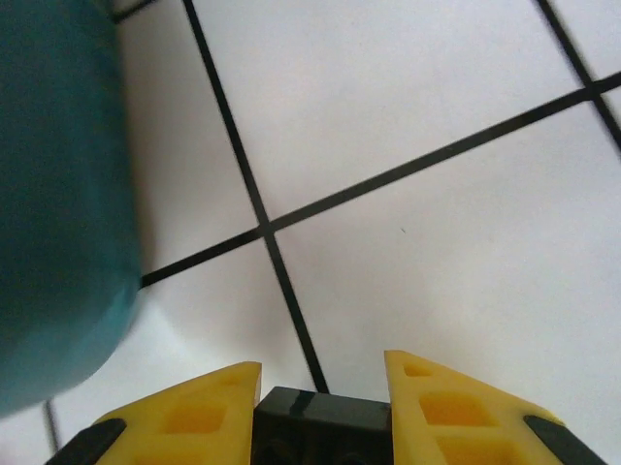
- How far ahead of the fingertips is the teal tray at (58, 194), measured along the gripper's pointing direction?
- 2.0 centimeters.
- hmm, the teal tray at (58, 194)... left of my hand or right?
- Left.
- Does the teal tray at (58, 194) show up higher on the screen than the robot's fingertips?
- Yes.
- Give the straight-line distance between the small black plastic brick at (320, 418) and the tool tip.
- 2.0 centimeters.
